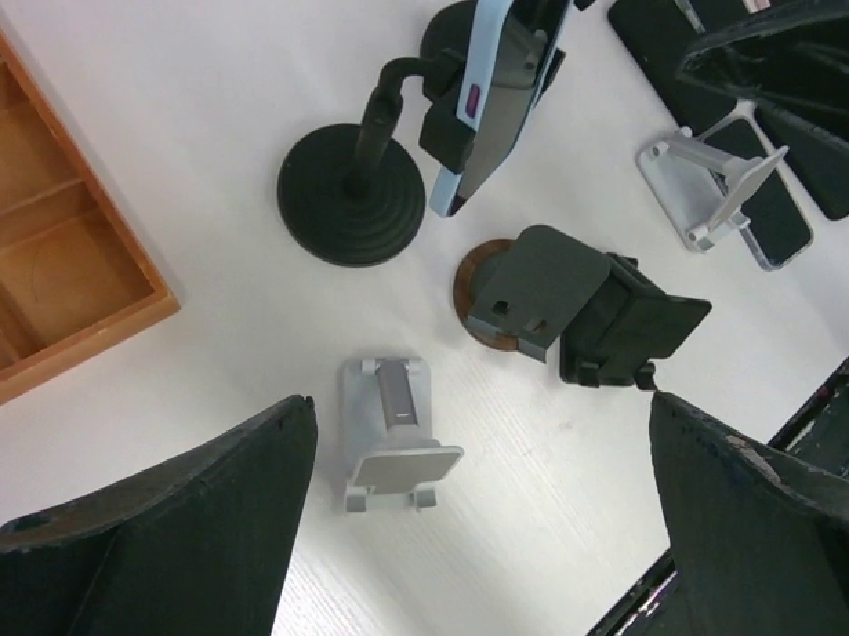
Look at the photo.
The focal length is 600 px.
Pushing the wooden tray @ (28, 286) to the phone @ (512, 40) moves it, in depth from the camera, closer
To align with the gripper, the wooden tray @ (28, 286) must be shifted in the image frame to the right.
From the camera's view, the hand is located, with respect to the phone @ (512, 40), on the left.
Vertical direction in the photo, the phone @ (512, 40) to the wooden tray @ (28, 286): down.
